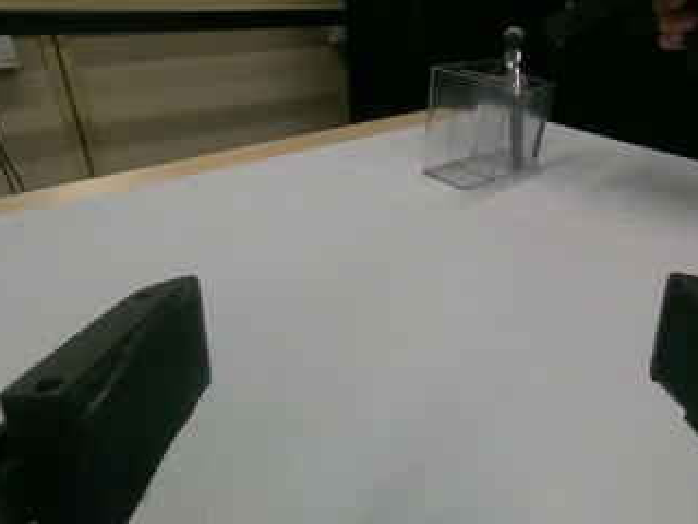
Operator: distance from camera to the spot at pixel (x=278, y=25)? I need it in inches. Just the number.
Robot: 47.4
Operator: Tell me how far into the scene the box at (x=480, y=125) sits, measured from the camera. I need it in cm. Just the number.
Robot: 41.1
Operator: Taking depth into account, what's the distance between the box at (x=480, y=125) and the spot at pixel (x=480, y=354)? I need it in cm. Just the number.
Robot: 24.0
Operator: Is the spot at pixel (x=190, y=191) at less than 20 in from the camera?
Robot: yep
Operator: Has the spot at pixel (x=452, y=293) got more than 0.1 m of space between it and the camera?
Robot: yep
